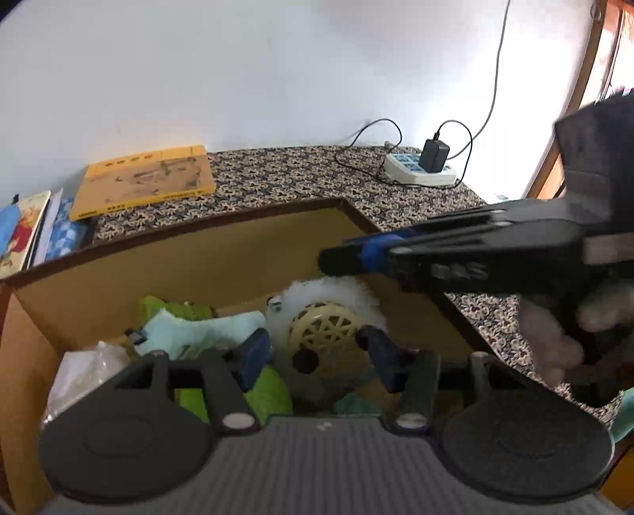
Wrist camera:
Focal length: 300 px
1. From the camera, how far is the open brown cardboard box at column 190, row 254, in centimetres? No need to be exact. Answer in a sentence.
The camera is separated from the open brown cardboard box at column 190, row 254 by 22 cm.
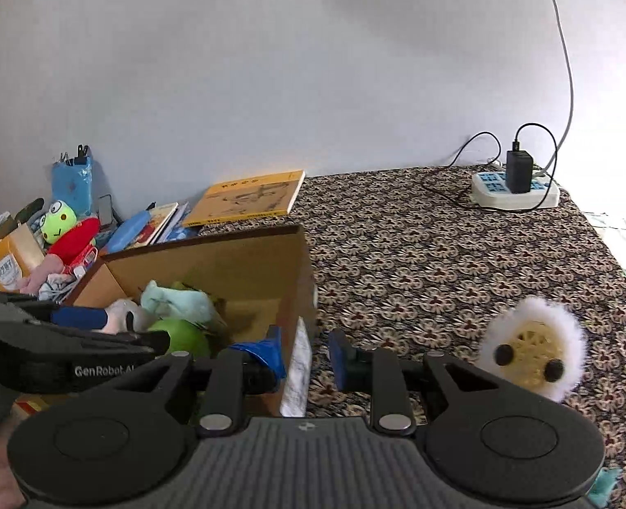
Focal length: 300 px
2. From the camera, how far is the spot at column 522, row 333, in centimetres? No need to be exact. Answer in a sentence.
The camera is separated from the spot at column 522, row 333 by 22 cm.
